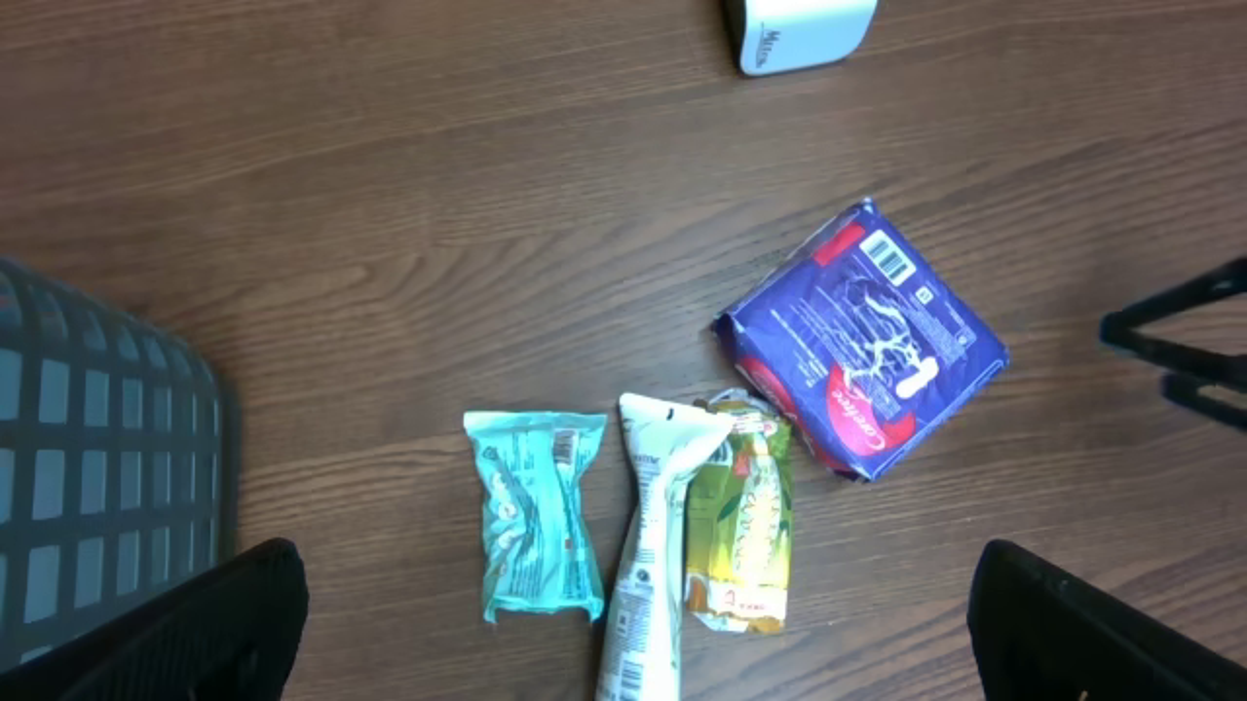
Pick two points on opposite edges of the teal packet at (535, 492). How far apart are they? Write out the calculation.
True size ≈ 11.7 cm
Edges: (535, 411), (535, 612)
Size in pixels = 612 − 411 = 201 px
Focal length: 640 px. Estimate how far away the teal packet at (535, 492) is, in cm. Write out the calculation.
Depth = focal length × true size / size in pixels = 640 × 11.7 / 201 = 37.3 cm
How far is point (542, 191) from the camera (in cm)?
43.9
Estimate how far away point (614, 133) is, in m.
0.45
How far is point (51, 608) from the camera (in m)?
0.24
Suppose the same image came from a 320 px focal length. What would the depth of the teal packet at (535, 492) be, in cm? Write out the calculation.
Depth = focal length × true size / size in pixels = 320 × 11.7 / 201 = 18.6 cm
